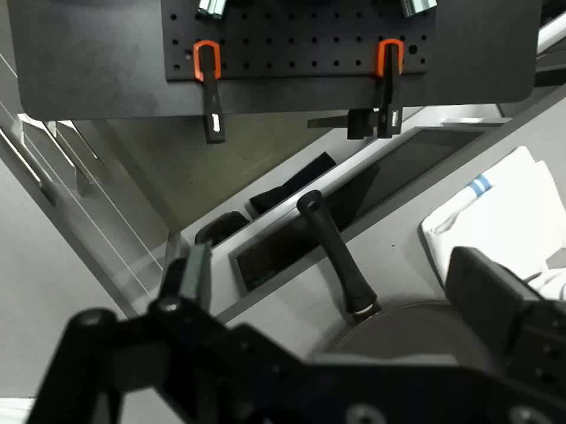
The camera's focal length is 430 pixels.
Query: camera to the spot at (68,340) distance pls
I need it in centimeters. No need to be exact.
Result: 10 centimeters
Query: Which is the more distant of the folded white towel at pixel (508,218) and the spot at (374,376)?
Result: the folded white towel at pixel (508,218)
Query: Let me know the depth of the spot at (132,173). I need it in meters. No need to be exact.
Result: 1.29 meters
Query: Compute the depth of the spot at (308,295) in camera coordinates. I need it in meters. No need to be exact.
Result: 0.61 meters
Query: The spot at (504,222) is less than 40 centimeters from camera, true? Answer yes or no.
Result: no
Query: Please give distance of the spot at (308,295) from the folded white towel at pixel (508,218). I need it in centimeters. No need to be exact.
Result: 29 centimeters
